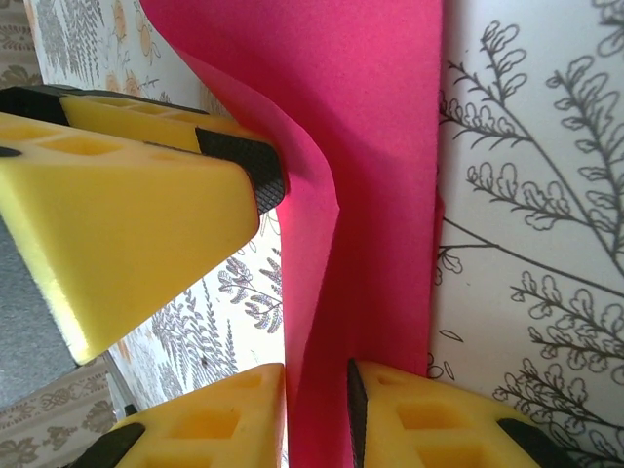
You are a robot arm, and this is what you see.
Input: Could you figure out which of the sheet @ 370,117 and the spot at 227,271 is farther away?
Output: the spot at 227,271
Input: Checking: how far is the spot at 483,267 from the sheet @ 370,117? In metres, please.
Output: 0.034 m
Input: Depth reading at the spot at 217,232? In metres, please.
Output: 0.071 m
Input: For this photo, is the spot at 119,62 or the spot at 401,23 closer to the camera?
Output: the spot at 401,23
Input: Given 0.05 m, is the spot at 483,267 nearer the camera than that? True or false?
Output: false
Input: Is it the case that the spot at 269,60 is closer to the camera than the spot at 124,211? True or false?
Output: false
